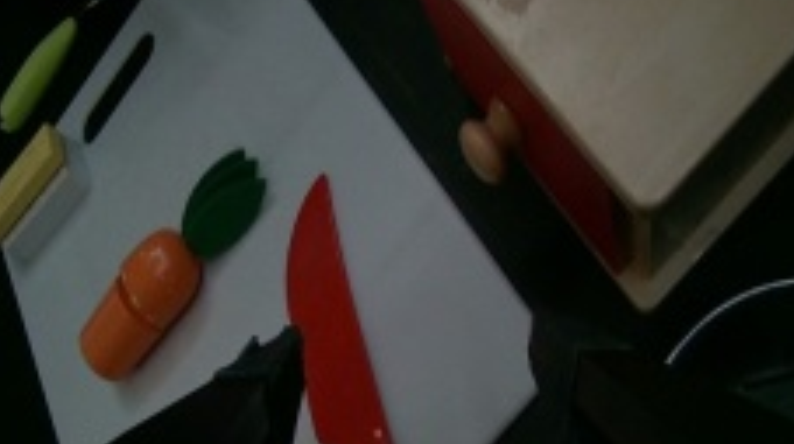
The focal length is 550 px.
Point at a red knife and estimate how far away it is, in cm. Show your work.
Location: (348, 410)
Edge pixels: (320, 440), (385, 423)
Apparent size = sqrt((385 - 320)^2 + (440 - 423)^2) = 67 px
Real size ≈ 3.5 cm
Depth = focal length * real size / apparent size = 550 * 3.5 / 67 = 28.7 cm
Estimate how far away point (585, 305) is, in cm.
24.2
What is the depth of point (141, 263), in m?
0.31
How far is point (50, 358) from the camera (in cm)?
37.2
